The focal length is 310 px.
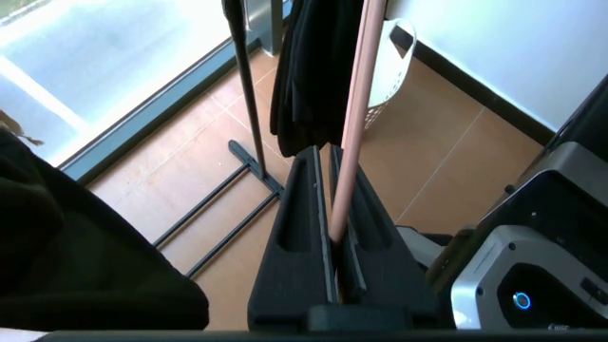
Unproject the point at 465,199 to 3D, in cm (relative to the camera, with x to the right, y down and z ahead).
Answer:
(65.1, 11.4, 120.1)

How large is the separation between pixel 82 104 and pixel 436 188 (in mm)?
1387

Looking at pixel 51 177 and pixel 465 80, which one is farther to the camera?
pixel 465 80

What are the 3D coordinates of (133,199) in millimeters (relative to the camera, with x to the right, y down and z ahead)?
(-622, 111, 1133)

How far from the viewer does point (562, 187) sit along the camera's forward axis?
342 mm

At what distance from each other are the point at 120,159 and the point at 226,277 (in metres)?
0.630

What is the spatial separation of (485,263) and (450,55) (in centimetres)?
125.1

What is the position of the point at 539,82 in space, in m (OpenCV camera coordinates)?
(0.891, -0.328, 1.133)

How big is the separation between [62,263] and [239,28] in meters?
0.396

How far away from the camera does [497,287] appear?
11.94 inches

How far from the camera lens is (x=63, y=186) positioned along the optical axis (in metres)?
0.377

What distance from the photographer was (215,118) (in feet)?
4.179

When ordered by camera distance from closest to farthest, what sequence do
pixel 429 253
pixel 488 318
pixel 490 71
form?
pixel 488 318, pixel 429 253, pixel 490 71

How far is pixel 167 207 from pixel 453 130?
1.200m

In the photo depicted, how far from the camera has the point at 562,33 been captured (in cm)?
98.0

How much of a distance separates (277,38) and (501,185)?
1123 mm

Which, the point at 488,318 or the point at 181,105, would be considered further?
the point at 181,105

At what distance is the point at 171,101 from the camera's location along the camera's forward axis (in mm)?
1246

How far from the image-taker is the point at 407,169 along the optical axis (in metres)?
1.237

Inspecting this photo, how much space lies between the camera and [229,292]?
1031 mm

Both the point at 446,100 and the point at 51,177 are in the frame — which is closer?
the point at 51,177

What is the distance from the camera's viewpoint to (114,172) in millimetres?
1171

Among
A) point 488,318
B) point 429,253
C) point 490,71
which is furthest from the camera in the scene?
point 490,71
